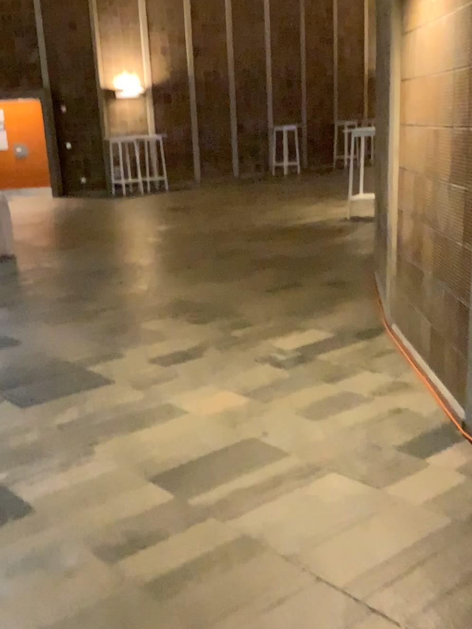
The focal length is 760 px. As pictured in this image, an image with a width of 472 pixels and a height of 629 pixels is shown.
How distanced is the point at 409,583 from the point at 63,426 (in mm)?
1961

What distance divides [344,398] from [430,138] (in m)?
1.39

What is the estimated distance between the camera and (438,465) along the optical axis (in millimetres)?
3148

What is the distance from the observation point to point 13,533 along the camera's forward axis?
275 cm

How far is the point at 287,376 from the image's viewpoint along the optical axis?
4261 mm

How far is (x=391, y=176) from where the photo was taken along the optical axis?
4806mm

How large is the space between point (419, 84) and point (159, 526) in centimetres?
270

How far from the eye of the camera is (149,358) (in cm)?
464

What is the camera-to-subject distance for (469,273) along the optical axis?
10.8 feet

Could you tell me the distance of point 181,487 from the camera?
305 centimetres

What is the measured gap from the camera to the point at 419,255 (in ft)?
13.9

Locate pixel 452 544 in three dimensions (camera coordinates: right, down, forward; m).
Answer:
(0.73, 0.78, 2.56)

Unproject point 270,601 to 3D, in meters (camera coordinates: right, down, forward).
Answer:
(0.11, 0.88, 2.30)

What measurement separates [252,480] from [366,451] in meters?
0.56

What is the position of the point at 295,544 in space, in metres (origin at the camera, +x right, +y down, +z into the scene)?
(0.20, 0.79, 2.61)

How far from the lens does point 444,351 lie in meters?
3.78
